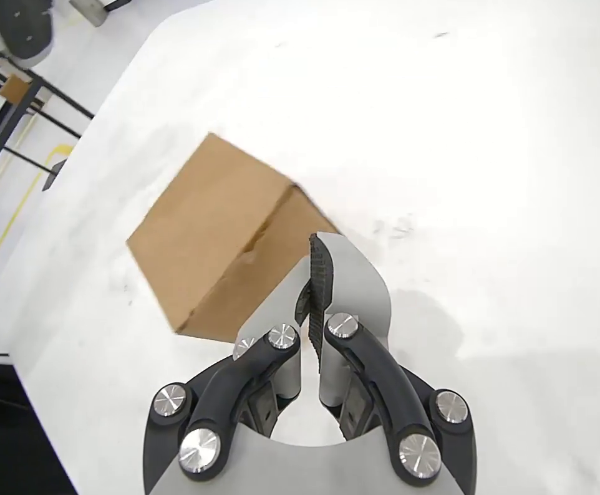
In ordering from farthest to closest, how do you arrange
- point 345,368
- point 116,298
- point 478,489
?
point 116,298 → point 478,489 → point 345,368

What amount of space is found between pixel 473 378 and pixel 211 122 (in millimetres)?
334

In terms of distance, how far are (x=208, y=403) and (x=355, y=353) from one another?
38mm

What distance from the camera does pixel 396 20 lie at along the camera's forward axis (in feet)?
0.812

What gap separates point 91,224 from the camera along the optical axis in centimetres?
39.2

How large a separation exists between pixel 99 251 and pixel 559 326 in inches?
16.58

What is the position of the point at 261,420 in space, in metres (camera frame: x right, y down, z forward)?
(-0.011, 0.048, 0.082)

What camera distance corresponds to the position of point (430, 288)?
15.6 cm

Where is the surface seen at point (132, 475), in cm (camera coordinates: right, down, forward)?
(-12.2, 16.5, 21.6)

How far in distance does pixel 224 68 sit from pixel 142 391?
13.84 inches

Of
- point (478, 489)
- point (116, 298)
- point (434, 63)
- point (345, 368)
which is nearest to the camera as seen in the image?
point (345, 368)

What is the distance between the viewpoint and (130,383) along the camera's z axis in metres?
0.251

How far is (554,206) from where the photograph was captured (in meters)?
0.139

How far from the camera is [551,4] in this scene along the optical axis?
0.583 feet

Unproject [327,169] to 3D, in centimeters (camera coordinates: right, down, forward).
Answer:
(1.8, -5.7, 22.6)

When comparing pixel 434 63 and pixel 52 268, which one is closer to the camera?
pixel 434 63

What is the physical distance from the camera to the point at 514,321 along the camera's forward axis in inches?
5.15

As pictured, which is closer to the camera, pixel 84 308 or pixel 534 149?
pixel 534 149

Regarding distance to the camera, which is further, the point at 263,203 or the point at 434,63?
the point at 434,63

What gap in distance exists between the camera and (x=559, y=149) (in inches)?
5.77

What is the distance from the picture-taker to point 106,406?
0.257 metres

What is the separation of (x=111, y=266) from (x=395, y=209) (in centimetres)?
30.3

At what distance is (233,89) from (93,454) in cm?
36.8
